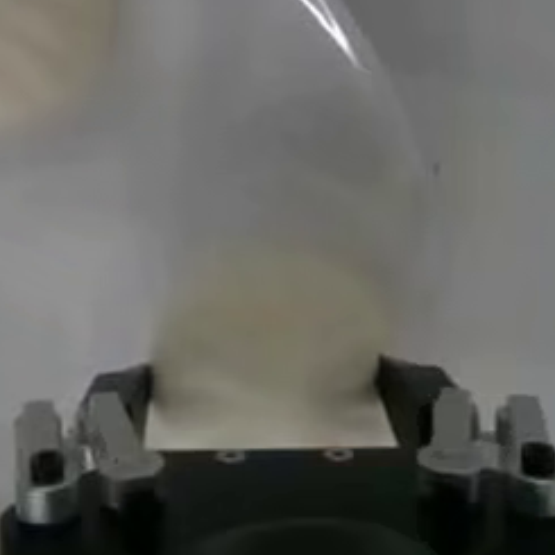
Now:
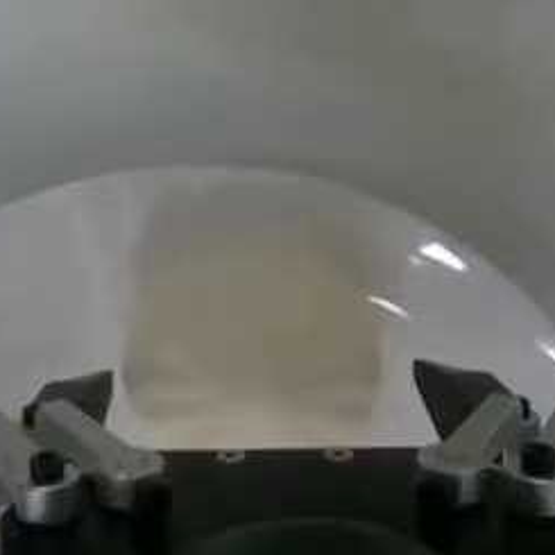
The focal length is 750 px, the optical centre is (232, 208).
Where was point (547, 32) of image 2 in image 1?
out of view
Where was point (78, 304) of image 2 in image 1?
out of view
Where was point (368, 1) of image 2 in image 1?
out of view
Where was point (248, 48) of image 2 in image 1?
out of view
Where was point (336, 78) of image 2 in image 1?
out of view
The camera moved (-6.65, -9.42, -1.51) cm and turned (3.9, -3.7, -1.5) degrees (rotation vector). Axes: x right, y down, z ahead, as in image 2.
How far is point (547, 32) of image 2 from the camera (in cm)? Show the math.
Same point in image 1: out of view, so can't triangulate
Estimated depth ≈ 27.5 cm
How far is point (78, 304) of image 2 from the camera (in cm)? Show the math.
Same point in image 1: out of view, so can't triangulate
Estimated depth ≈ 23.1 cm
